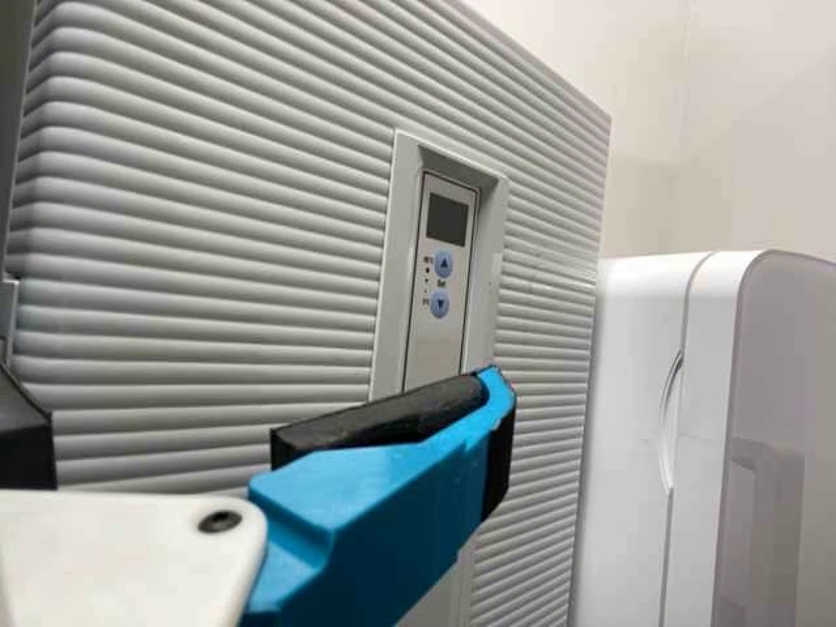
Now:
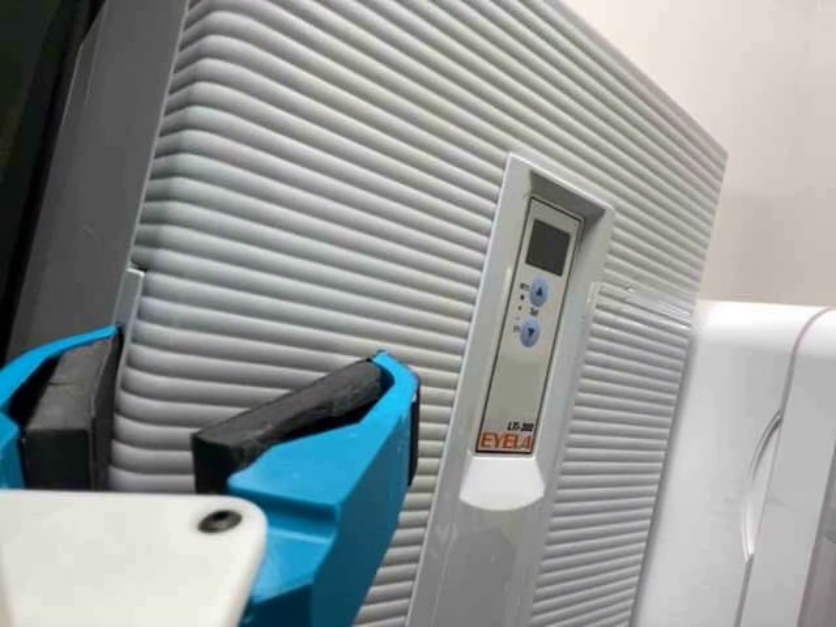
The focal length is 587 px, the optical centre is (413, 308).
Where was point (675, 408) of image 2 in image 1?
[590, 362]
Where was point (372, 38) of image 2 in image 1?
[240, 23]
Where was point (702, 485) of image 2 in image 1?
[621, 431]
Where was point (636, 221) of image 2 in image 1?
[531, 188]
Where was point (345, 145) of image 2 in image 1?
[224, 132]
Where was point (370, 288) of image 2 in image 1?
[269, 274]
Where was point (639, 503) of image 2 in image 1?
[567, 456]
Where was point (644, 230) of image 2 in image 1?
[539, 196]
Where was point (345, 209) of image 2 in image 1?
[233, 197]
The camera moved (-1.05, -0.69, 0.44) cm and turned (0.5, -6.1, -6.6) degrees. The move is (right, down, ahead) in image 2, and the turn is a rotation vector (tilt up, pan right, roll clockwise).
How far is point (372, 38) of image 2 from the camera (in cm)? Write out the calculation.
In image 1: (240, 23)
Lens distortion: small
Corrected for the turn = (240, 23) rotated by (-0.5, 6.1, 6.6) degrees = (339, 22)
Disparity in x = 339 − 372 = -33 px
Pixels from centre = 339 − 413 = -74 px
Depth = (focal length × move right − pixels from centre × move ahead) ÷ disparity = (587 × (-1.05) − (-74) × 0.44) ÷ (-33) = (-616.35 − (-32.56)) ÷ (-33) = -583.79 ÷ (-33) = 17.7 cm
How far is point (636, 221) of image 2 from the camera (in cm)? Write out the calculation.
In image 1: (531, 188)
Lens distortion: small
Corrected for the turn = (531, 188) rotated by (-0.5, 6.1, 6.6) degrees = (611, 208)
Disparity in x = 611 − 636 = -25 px
Pixels from centre = 611 − 413 = 198 px
Depth = (focal length × move right − pixels from centre × move ahead) ÷ disparity = (587 × (-1.05) − 198 × 0.44) ÷ (-25) = (-616.35 − 87.12) ÷ (-25) = -703.47 ÷ (-25) = 28.1 cm
